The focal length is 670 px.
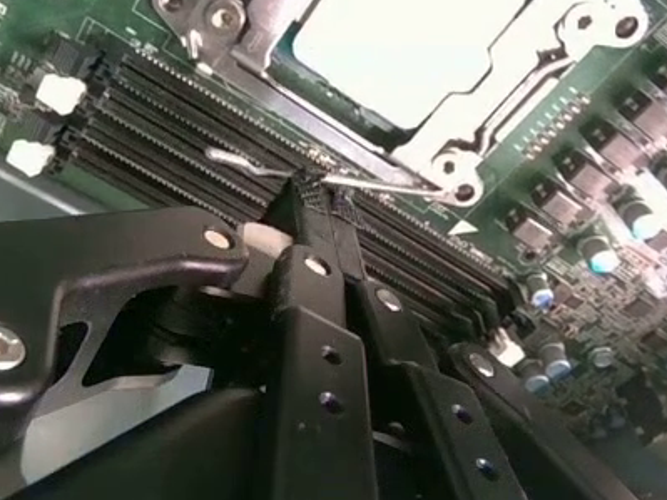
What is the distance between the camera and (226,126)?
17.4 centimetres

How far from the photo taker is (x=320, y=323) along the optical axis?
9.9cm

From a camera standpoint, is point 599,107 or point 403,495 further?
point 599,107

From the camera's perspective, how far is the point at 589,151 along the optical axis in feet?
0.61

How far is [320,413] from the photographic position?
79 mm

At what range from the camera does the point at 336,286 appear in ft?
0.39

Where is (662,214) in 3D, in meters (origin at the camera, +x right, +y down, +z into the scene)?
(0.094, -0.010, 0.199)

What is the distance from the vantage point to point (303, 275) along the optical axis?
4.53 inches

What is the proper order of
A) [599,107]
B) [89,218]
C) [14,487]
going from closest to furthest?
[14,487] → [89,218] → [599,107]

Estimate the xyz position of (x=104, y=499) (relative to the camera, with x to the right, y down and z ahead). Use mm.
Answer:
(-22, 24, 62)

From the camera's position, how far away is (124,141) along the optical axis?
0.17 meters

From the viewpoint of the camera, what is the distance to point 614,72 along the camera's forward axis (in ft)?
0.57

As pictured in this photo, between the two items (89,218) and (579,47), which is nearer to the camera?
(89,218)

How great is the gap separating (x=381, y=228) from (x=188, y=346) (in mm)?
98

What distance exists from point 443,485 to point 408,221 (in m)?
0.12

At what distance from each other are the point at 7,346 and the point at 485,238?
157 millimetres

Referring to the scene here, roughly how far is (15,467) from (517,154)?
153 millimetres
